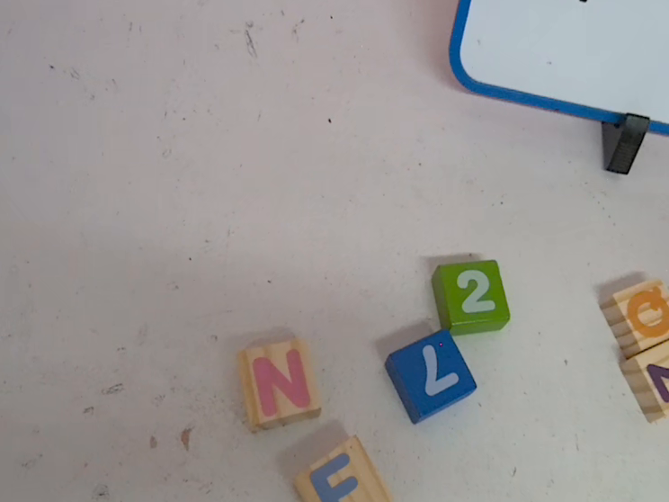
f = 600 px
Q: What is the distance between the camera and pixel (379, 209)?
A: 30.3 cm
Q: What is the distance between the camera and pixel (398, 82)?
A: 33.9 cm
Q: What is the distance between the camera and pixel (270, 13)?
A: 35.1 cm
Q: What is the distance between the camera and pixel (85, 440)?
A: 24.4 cm
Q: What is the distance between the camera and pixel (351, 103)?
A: 32.9 cm
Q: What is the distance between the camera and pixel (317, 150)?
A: 31.4 cm
